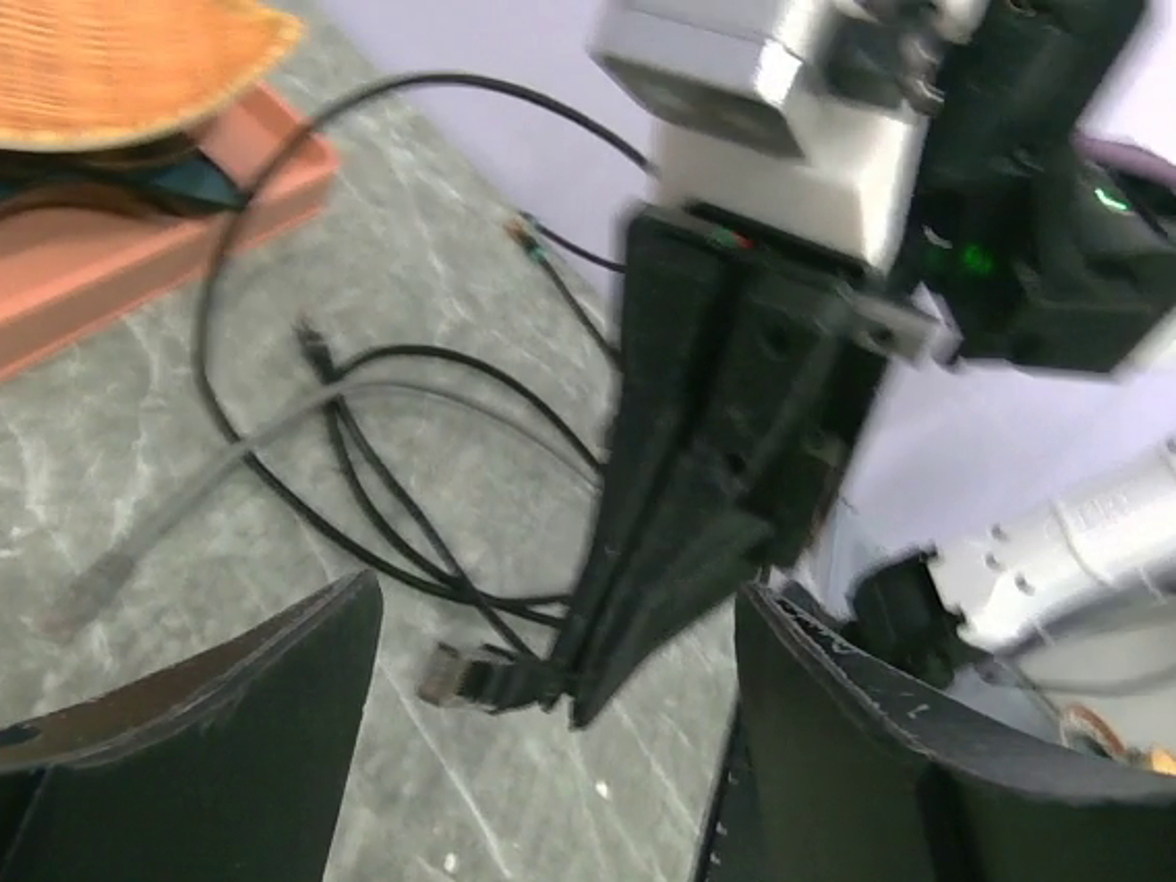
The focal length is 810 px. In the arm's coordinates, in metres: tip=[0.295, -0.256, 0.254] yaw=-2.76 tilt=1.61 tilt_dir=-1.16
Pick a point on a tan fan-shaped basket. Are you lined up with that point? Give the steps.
Tan fan-shaped basket: pixel (23, 73)
Where the gripper would land, going straight down: (483, 654)
Offset right in the image ≈ -0.196 m
Offset up in the image ≈ 0.306 m
Image right, in the arm's axes = (cos(yaw), sin(yaw)) = (cos(-2.76), sin(-2.76)) = (-0.928, -0.372)
Image up, in the arm's axes = (-sin(yaw), cos(yaw)) = (0.372, -0.928)
Move = offset right × image right + offset up × image up = -0.196 × (-0.928, -0.372) + 0.306 × (0.372, -0.928) = (0.296, -0.211) m
New position = tip + move = (0.295, -0.256) + (0.296, -0.211) = (0.591, -0.467) m
Length of the move = √(0.296² + (-0.211)²) = 0.364 m
Lined up (within 0.02 m)? 0.364 ≥ 0.02, so no
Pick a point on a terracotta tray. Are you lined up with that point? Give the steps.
Terracotta tray: pixel (19, 288)
Where the gripper would land, going straight down: (483, 654)
Offset right in the image ≈ -0.154 m
Offset up in the image ≈ 0.223 m
Image right, in the arm's axes = (cos(yaw), sin(yaw)) = (cos(-2.76), sin(-2.76)) = (-0.928, -0.372)
Image up, in the arm's axes = (-sin(yaw), cos(yaw)) = (0.372, -0.928)
Move = offset right × image right + offset up × image up = -0.154 × (-0.928, -0.372) + 0.223 × (0.372, -0.928) = (0.226, -0.150) m
New position = tip + move = (0.295, -0.256) + (0.226, -0.150) = (0.521, -0.406) m
Length of the move = √(0.226² + (-0.150)²) = 0.271 m
Lined up (within 0.02 m)? 0.271 ≥ 0.02, so no
